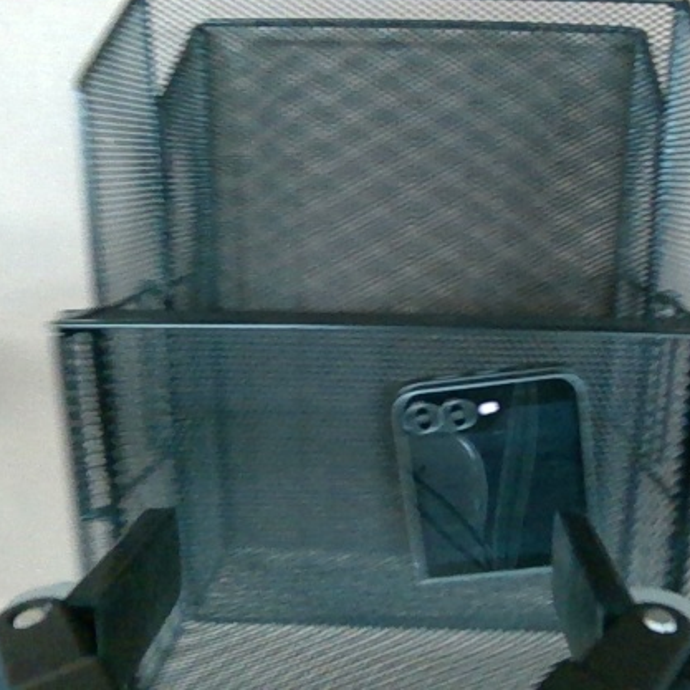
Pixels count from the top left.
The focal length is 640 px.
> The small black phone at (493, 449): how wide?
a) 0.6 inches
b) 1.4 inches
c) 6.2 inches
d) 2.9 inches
d
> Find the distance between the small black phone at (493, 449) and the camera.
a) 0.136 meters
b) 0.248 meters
b
